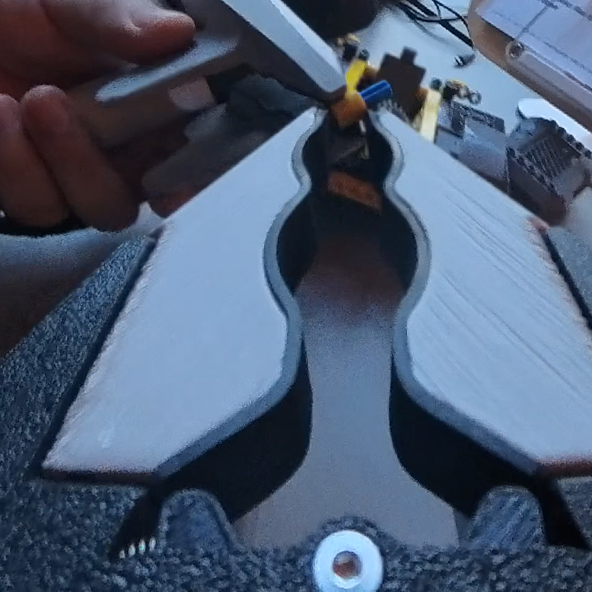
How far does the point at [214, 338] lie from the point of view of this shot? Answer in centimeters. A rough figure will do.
8 cm
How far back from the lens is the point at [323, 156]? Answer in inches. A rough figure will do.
5 in
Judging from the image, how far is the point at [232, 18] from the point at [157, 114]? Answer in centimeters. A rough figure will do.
5 cm
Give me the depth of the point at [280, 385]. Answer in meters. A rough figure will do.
0.08 m
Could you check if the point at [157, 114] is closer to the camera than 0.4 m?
Yes
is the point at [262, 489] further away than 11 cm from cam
No
